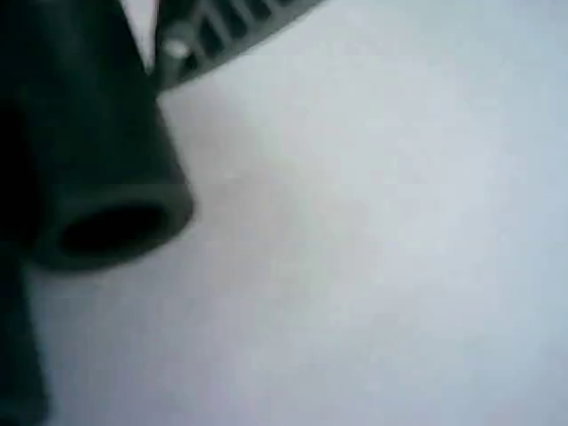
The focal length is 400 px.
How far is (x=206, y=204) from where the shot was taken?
0.142 metres

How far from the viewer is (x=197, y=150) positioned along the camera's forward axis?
13.3cm

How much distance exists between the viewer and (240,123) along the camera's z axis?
129mm

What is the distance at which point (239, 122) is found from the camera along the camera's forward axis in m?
0.129

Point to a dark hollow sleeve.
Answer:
(114, 204)

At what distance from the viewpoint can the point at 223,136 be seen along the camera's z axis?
5.16 inches
